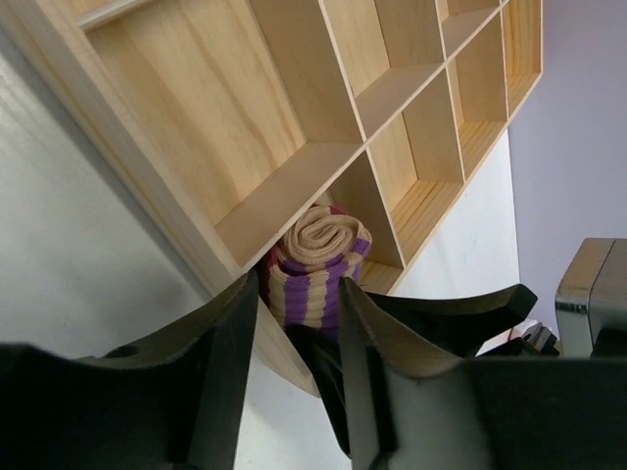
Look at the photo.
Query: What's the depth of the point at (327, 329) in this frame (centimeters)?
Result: 20.8 centimeters
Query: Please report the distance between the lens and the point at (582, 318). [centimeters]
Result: 11.4 centimeters
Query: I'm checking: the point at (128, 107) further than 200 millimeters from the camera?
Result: No
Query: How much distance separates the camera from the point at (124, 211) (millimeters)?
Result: 182 millimeters
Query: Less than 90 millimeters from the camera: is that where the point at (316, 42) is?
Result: No
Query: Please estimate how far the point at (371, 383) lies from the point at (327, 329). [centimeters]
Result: 14.4 centimeters
